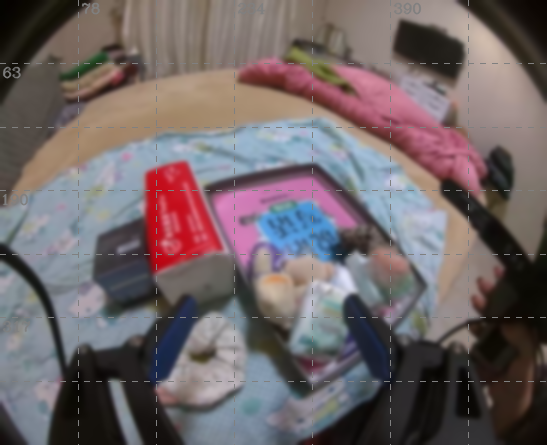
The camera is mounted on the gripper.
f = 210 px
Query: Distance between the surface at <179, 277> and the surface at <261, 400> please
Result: The distance from the surface at <179, 277> to the surface at <261, 400> is 14.8cm.
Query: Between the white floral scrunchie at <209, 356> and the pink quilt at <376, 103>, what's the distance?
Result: Between the white floral scrunchie at <209, 356> and the pink quilt at <376, 103>, the distance is 101.5cm.
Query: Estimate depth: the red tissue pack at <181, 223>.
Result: The red tissue pack at <181, 223> is at a depth of 19.2cm.
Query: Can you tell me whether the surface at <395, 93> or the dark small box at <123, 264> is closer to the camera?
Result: For the surface at <395, 93> versus the dark small box at <123, 264>, closer to the camera is the dark small box at <123, 264>.
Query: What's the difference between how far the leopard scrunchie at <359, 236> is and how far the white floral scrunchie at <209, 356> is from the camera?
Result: The depth gap between the white floral scrunchie at <209, 356> and the farther leopard scrunchie at <359, 236> is 5.4cm.
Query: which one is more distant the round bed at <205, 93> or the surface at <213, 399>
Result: In this photo, of the round bed at <205, 93> and the surface at <213, 399>, the more distant one is the round bed at <205, 93>.
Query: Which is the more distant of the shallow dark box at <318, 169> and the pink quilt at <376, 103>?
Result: As for the shallow dark box at <318, 169> and the pink quilt at <376, 103>, the farther away is the pink quilt.
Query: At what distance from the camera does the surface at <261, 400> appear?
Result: Along the camera's viewing axis, the surface at <261, 400> is 16.7cm out.
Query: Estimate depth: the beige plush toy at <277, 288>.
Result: From the viewpoint of this photo, the beige plush toy at <277, 288> is 17.9cm away.
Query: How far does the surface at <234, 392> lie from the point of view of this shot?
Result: The z-distance from the camera to the surface at <234, 392> is 17.1cm.
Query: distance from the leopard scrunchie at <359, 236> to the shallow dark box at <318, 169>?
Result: The distance separating the leopard scrunchie at <359, 236> and the shallow dark box at <318, 169> is roughly 19.3cm.
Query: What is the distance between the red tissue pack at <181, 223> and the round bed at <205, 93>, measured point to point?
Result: The round bed at <205, 93> lies at a distance from the red tissue pack at <181, 223> of about 88.3cm.
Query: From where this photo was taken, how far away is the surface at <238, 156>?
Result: In camera coordinates, the surface at <238, 156> has a depth of 42.0cm.
